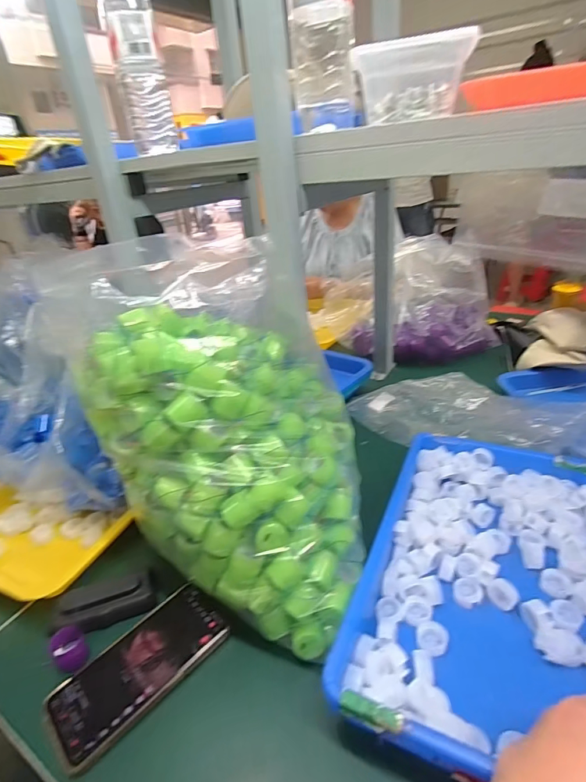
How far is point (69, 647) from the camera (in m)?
0.406
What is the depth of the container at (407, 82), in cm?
43.4
